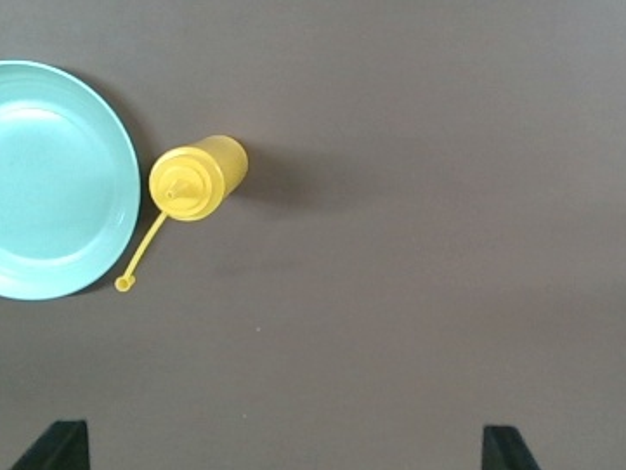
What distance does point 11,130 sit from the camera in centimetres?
56.5

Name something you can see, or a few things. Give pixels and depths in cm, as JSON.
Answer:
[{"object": "worktop", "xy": [557, 37], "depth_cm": 52.4}, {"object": "mint-green plate", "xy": [19, 181], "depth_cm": 57.5}]

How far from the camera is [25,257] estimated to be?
0.587 meters

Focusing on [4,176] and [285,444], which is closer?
[4,176]

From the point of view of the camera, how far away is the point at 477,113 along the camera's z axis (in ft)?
1.775

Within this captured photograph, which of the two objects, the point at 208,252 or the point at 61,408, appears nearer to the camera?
the point at 208,252

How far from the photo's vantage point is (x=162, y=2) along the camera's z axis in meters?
0.539

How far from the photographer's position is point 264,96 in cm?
55.0

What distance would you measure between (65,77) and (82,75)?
0.025 metres

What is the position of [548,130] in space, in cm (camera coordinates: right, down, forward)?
(19.4, -8.6, 54.0)

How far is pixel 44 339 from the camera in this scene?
613mm

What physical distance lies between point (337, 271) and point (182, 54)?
22.2 centimetres

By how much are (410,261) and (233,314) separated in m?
0.161

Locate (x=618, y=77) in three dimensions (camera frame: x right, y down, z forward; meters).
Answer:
(0.247, -0.128, 0.527)

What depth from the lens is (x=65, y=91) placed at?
0.544 m

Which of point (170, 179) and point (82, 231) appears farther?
point (82, 231)

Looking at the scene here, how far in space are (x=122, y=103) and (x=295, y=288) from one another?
21.4cm

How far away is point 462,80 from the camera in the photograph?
0.536 meters
